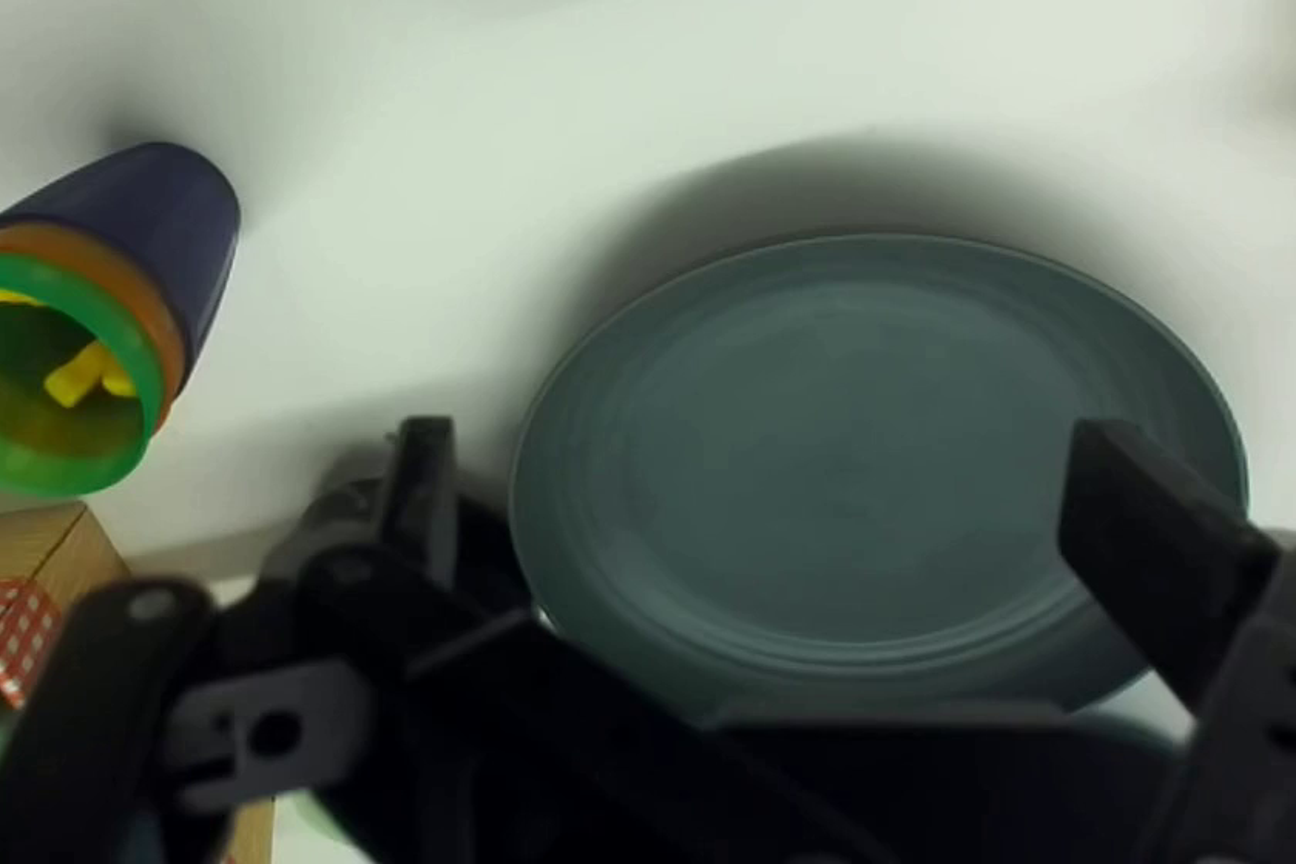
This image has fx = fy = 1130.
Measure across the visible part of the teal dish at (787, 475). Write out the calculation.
Actual size ~ 24.2 cm
Edge pixels: (512, 482), (1244, 464)
Size in pixels = sqrt((1244 - 512)**2 + (482 - 464)**2) = 732 px
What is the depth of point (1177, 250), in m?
0.367
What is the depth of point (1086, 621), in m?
0.439
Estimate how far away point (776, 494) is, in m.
0.441
